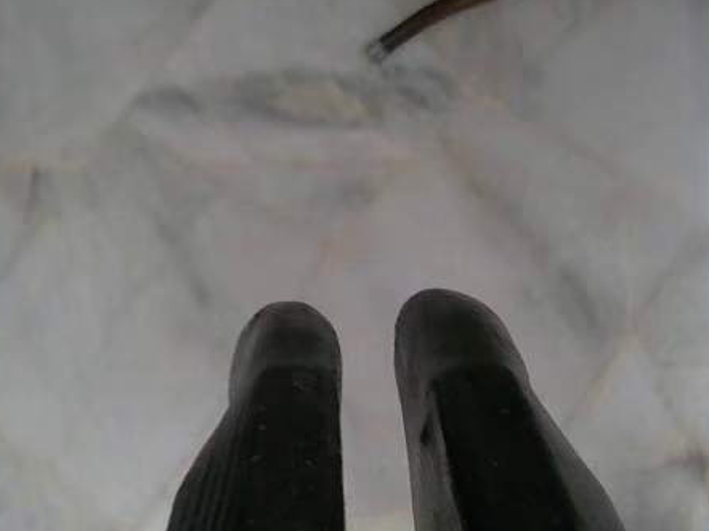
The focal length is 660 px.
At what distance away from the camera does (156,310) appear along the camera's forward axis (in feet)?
2.458

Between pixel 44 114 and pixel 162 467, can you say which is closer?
pixel 162 467

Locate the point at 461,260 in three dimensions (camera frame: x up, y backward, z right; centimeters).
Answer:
(0.5, -73.0, 11.4)

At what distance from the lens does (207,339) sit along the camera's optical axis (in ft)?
2.411

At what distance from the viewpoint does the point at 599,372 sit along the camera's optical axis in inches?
27.15

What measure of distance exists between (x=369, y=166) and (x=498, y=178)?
14.4cm

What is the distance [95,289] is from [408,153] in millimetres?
397

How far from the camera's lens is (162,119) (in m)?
0.821

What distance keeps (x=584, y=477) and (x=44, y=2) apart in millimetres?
993

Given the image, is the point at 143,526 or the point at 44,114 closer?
the point at 143,526

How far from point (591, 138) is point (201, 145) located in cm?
45.2

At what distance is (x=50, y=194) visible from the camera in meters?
0.806

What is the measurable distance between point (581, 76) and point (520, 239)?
217mm

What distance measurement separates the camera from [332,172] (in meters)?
0.775

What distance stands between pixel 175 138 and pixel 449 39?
0.352 m

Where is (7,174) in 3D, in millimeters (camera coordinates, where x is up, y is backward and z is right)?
(115, -820, -437)

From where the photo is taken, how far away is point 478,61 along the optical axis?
805mm

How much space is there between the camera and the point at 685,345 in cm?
69.2

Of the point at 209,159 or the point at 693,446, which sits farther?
the point at 209,159

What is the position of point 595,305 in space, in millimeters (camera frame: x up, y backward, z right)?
(-43, -708, 252)

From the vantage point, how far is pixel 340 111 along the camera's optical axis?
801 mm
